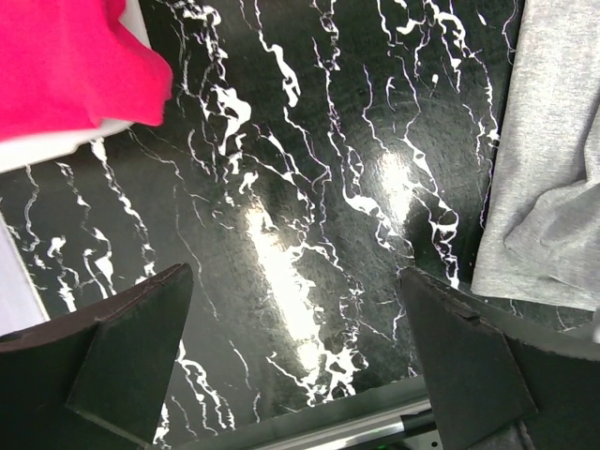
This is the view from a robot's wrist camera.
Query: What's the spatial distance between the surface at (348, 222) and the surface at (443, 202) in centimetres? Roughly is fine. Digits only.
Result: 9
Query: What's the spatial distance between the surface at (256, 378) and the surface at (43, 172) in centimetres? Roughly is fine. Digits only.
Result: 27
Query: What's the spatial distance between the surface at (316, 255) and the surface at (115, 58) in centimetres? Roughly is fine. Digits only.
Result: 22
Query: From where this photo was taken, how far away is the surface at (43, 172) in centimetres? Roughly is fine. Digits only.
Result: 33
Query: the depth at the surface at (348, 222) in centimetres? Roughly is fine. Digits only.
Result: 33
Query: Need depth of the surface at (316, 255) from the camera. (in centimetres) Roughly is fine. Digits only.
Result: 33
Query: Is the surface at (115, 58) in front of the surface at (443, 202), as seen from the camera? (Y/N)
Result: Y
